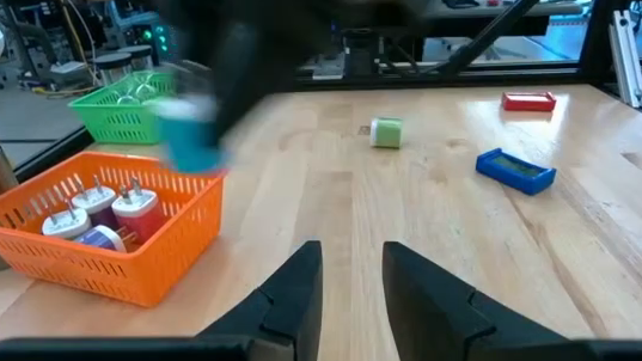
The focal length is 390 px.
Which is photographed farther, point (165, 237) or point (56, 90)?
point (56, 90)

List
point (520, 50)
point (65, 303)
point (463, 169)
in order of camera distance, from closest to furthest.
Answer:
point (65, 303) → point (463, 169) → point (520, 50)

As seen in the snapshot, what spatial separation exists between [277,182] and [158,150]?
0.611ft

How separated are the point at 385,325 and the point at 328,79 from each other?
48.2cm

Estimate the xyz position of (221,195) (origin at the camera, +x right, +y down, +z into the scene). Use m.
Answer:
(-0.078, 0.012, 0.302)

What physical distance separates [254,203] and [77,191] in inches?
5.77

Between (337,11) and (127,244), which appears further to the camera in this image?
(127,244)

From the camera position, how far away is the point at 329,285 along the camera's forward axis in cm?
26.2

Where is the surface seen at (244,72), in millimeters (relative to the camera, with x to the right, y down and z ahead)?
(-34, -48, 172)

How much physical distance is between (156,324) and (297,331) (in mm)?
215

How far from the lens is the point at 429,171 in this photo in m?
0.393

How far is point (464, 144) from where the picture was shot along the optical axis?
0.445m

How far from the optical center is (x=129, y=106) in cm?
45.5

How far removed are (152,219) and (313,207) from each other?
13.4 cm

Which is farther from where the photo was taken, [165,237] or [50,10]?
[50,10]

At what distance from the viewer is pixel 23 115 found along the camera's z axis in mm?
3127

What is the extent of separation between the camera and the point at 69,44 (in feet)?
12.220

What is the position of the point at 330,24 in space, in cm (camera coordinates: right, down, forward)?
(0.4, -7.4, 18.4)

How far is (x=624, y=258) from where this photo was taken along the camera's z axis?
10.67 inches

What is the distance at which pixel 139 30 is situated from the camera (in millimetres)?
3859

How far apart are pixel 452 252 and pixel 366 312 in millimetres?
86

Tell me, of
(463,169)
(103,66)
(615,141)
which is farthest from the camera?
(103,66)

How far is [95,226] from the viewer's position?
28.9cm
